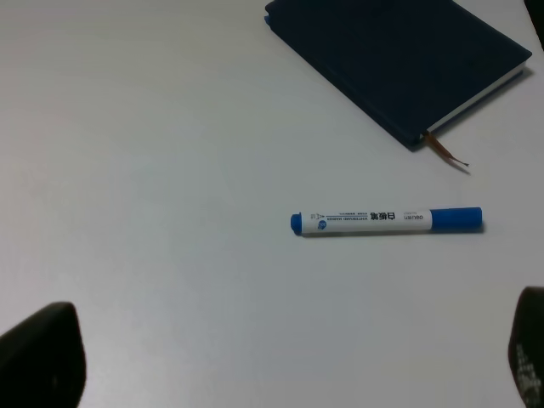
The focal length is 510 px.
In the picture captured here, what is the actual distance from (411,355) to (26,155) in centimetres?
34.2

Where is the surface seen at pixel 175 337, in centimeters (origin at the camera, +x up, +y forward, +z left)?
(-8.7, 34.7, 6.8)

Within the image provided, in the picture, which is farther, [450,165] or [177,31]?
[177,31]

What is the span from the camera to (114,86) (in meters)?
0.478

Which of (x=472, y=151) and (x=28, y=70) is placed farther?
(x=28, y=70)

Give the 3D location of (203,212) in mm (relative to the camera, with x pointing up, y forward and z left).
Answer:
(-4, 402, 57)

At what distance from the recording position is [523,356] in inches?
3.73

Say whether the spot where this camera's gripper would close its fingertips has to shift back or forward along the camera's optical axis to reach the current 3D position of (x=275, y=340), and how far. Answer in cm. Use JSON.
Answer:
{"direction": "forward", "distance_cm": 22.2}

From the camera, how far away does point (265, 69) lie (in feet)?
1.609

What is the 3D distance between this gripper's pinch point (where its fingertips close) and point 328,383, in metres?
0.224

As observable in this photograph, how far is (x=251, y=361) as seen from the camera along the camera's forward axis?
13.30 inches

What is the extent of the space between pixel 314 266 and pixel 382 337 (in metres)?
0.068

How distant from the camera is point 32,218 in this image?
0.401 meters

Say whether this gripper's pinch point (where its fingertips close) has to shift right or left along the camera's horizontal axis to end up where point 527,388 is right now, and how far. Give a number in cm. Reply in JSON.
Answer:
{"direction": "right", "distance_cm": 4.1}

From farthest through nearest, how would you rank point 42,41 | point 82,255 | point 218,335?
point 42,41
point 82,255
point 218,335

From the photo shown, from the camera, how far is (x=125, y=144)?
1.443 ft

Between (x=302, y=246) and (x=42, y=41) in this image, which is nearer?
(x=302, y=246)

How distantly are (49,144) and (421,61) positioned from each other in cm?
33.5

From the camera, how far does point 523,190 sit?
415mm

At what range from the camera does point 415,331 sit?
35.0 centimetres

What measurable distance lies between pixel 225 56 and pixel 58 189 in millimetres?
200

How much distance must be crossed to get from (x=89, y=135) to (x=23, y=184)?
6.7 centimetres

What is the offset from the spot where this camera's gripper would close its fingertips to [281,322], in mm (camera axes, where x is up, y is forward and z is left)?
(-49, 229, 0)

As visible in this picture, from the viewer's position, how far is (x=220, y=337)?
1.137ft

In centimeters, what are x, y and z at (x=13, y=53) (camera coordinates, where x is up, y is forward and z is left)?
(14.8, 50.1, 25.3)

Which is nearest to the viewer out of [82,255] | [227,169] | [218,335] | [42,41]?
[218,335]

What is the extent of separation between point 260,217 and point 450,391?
0.585 feet
